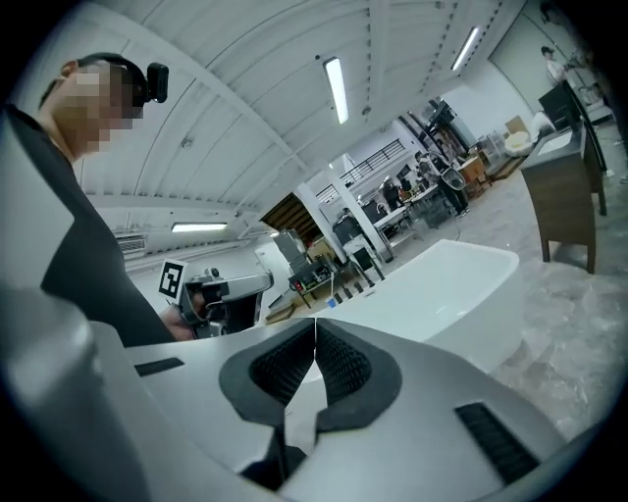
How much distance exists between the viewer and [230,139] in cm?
158.8

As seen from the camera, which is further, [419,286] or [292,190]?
[292,190]

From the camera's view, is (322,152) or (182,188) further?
(322,152)

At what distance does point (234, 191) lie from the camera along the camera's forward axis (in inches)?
105.75

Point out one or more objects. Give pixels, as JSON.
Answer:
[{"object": "bathtub", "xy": [461, 279]}]

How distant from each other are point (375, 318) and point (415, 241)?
9.441 ft

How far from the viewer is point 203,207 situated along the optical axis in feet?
7.301

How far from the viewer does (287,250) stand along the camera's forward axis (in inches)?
160.77

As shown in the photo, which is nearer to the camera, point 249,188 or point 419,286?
point 419,286

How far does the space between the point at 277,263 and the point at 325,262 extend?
296.0cm

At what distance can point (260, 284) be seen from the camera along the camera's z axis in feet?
0.597

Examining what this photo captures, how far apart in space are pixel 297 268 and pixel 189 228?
2731mm

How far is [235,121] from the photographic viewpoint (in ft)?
4.505

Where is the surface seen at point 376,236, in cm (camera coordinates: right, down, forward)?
(134.4, -21.1, 308.3)

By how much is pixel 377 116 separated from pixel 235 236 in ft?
16.825

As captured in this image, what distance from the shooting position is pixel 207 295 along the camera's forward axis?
16.4 cm

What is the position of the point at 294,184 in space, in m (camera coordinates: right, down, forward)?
(-0.484, -1.521, 3.482)

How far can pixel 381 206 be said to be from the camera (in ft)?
10.367
